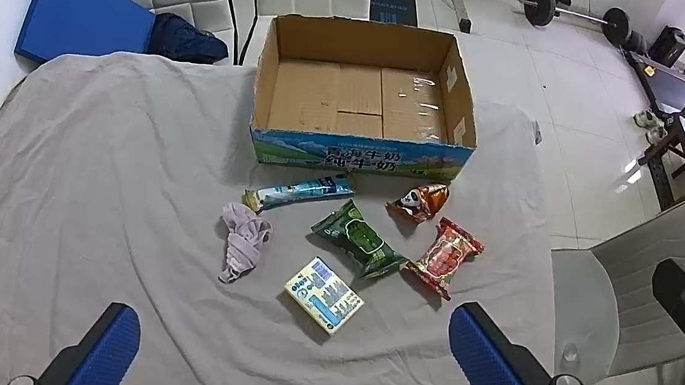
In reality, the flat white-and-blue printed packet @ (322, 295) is 64 mm wide.
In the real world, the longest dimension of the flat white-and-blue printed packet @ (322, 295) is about 92 mm.
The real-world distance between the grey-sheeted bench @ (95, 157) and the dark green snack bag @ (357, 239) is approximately 472 mm.
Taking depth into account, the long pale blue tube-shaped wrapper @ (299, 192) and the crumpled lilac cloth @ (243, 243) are 115 mm apart.
